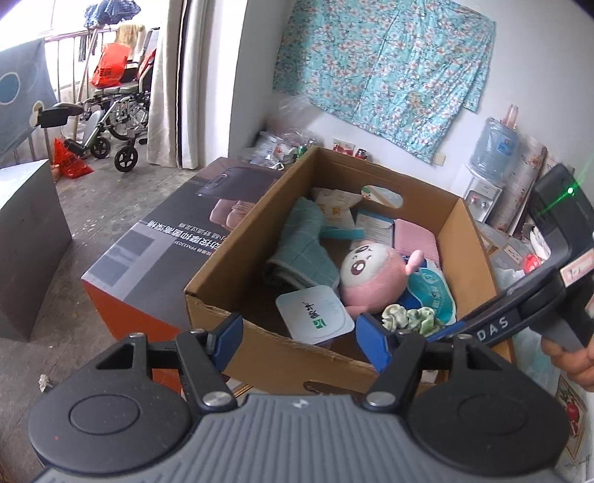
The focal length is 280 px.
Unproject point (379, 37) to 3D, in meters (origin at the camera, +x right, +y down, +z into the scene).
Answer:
(0.501, -1.382, 1.330)

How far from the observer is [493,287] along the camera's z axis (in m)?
0.265

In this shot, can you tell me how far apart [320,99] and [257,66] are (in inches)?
19.70

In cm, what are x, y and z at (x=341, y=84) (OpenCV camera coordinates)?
(27.2, -113.2, 160.5)

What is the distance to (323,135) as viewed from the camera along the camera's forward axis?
188.1 centimetres

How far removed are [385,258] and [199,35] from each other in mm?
1567

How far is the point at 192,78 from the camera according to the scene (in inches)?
49.67

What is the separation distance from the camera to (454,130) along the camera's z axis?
1.545 m

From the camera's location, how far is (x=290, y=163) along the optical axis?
72.91 inches

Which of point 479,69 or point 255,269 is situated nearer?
point 255,269

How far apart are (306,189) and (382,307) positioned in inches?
9.99

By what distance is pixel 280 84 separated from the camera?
1712 mm

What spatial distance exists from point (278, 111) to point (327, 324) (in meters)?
1.935

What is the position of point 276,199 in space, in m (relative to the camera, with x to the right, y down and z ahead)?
(-0.029, -0.068, 0.338)

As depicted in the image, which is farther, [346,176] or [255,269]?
[346,176]

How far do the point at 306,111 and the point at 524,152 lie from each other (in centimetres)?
156.0

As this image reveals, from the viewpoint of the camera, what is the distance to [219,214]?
560 mm

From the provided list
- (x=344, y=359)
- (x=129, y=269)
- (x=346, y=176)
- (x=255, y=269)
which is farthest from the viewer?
(x=346, y=176)

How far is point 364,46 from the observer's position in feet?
4.588

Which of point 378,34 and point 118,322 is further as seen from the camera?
point 378,34

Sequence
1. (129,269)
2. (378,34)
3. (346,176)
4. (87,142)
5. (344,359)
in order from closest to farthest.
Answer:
(344,359)
(129,269)
(346,176)
(87,142)
(378,34)

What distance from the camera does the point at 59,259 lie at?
868mm

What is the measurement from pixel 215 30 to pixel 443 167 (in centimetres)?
170.2
